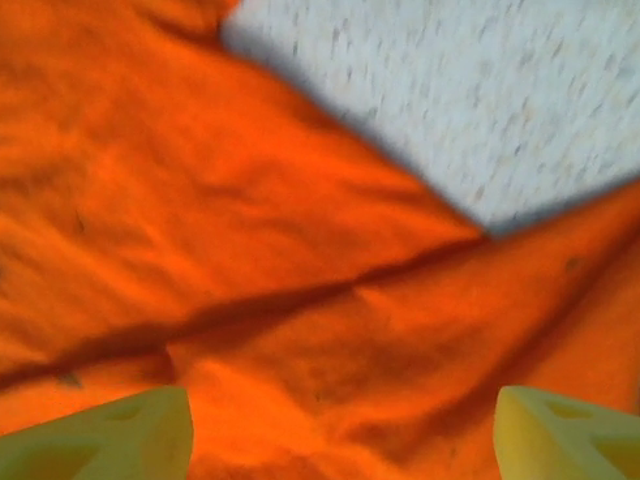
Question: Where along the depth axis is the orange t-shirt at 215,243, counting from the camera (cm)?
Answer: 26.1 centimeters.

Question: Report the depth value at the spot at 291,165. In cm, please.
Answer: 23.9 centimeters.

Question: How far into the scene is the spot at 64,71, counting from the camera (cm)?
Answer: 27.4 centimeters.

Question: Depth to the spot at 5,110, please. In cm, please.
Answer: 29.6 centimeters.

Question: What depth would a depth sensor at the camera report for the spot at 462,324 (cm)?
Answer: 21.7 centimeters.

Question: Where along the depth axis is the spot at 44,7, counting from the camera (cm)?
Answer: 27.1 centimeters.

